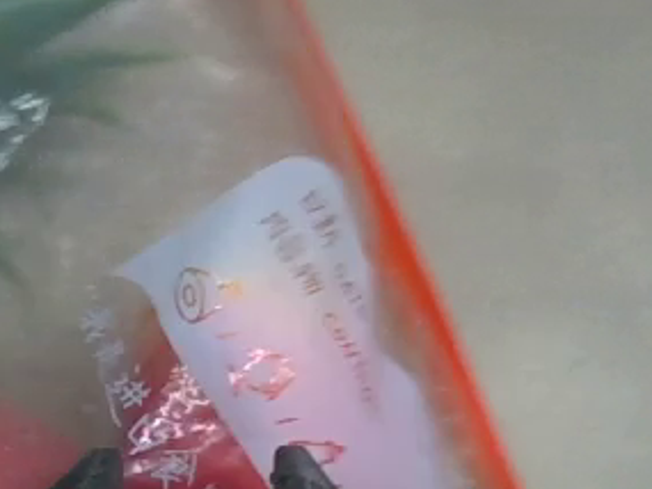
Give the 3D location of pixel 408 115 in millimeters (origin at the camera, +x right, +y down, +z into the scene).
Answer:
(21, -34, 241)

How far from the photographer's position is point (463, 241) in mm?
246

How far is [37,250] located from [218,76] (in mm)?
62

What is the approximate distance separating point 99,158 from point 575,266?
13.6 cm

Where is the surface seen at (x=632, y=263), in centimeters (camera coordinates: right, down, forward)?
(8.8, 0.6, 26.6)

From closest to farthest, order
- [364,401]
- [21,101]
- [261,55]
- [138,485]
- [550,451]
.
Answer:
[138,485] → [364,401] → [21,101] → [261,55] → [550,451]

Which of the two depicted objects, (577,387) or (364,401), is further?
(577,387)

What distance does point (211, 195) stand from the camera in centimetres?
22.0

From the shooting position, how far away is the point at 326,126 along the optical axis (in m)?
0.233

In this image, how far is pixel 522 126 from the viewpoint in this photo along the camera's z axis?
0.833 feet

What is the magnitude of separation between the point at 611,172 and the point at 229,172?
0.372ft

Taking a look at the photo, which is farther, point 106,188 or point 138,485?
point 106,188

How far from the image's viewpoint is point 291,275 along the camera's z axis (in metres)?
0.171

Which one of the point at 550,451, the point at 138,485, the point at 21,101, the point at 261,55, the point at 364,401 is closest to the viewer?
the point at 138,485

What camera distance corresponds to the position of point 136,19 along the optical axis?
21.5cm

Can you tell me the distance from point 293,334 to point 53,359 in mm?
69

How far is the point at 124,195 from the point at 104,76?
29 millimetres

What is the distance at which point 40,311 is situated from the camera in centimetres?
20.4

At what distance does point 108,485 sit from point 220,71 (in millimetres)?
127

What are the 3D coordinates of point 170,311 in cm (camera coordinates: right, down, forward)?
(-2.8, 1.2, 15.8)

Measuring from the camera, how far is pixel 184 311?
0.159 m

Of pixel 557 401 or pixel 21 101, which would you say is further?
pixel 557 401

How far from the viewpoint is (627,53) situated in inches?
10.53
